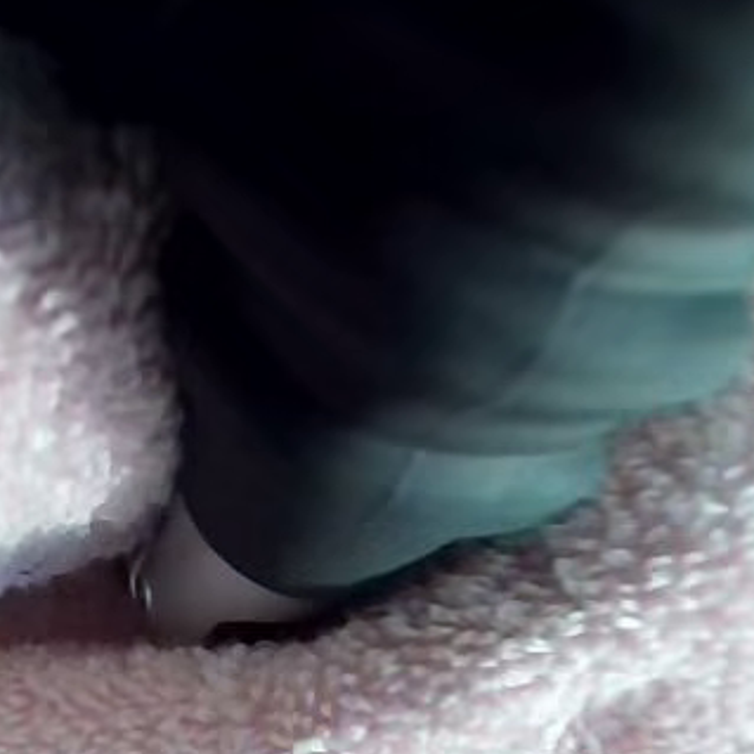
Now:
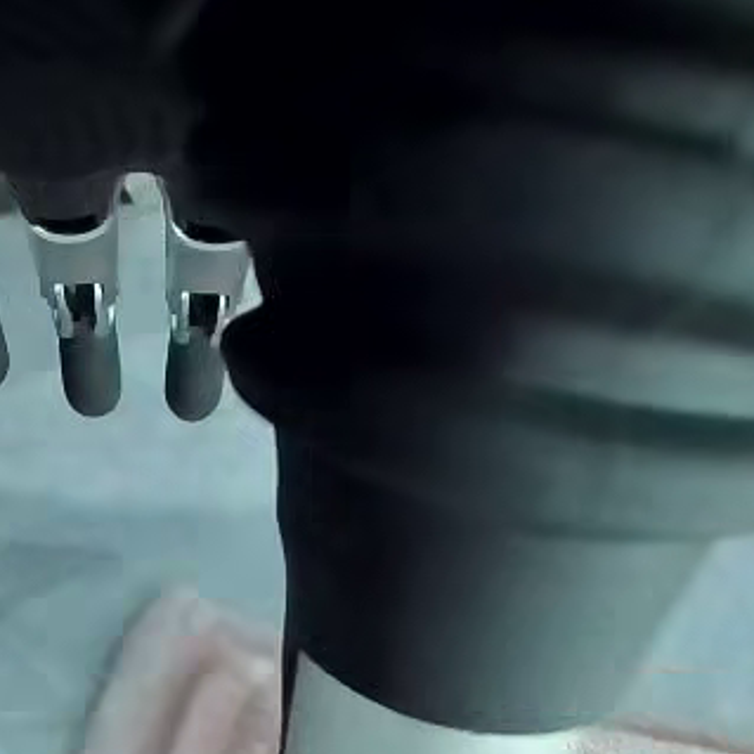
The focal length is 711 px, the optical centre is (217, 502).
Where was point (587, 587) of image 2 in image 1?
moved
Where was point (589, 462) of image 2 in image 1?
moved
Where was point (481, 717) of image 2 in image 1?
moved
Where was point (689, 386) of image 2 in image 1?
moved
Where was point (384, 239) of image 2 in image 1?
on the gripper
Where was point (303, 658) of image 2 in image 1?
on the gripper
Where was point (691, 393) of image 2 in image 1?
moved
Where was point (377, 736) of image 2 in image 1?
moved
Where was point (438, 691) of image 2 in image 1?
on the gripper
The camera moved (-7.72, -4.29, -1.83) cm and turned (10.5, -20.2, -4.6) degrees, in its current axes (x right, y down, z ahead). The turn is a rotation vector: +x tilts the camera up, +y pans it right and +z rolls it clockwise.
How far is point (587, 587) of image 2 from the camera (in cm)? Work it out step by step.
Match in image 1: it moved, so can't triangulate
Depth by eye ≈ 5.7 cm
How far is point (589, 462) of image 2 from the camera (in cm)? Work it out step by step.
Match in image 1: it moved, so can't triangulate
Depth by eye ≈ 5.0 cm
